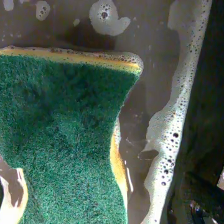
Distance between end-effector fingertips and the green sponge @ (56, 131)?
Distance from the fingertips to the green sponge @ (56, 131): 3 cm.

